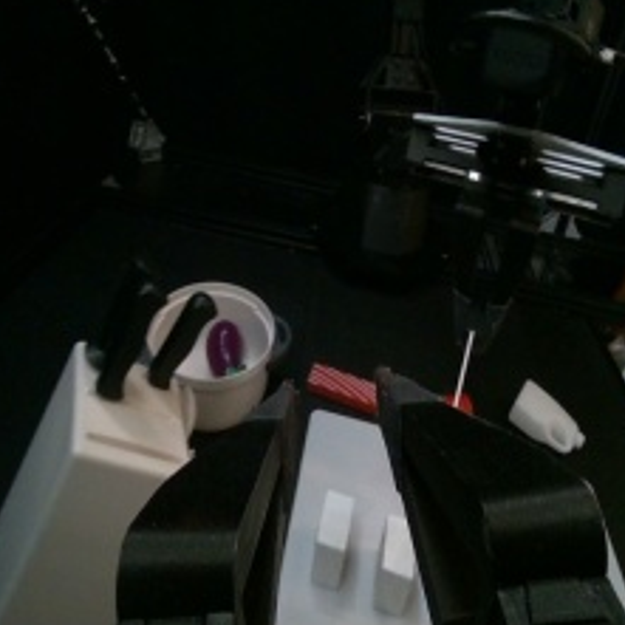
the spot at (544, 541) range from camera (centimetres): 7
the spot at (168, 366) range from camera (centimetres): 29
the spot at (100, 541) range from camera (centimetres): 24
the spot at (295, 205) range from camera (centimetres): 79
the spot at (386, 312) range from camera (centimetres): 60
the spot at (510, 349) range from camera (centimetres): 57
